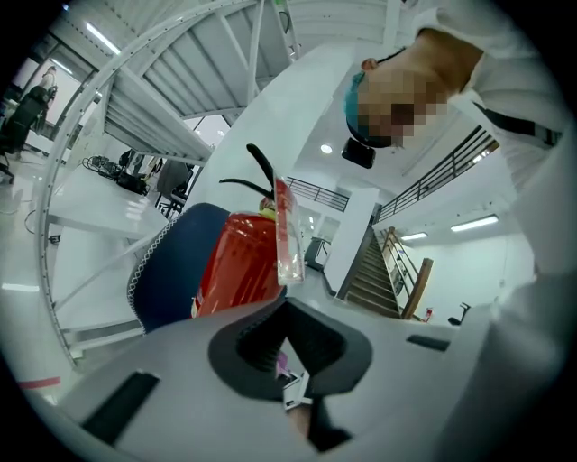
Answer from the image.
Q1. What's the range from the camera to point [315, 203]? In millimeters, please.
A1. 5763 millimeters

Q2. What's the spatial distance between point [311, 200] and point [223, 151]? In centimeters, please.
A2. 565.4 centimeters

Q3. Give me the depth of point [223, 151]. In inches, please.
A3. 16.0 inches

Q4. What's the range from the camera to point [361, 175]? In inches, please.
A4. 210.5 inches

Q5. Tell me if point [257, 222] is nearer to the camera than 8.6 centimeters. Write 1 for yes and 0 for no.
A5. 0

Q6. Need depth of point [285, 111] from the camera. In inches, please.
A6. 15.2 inches

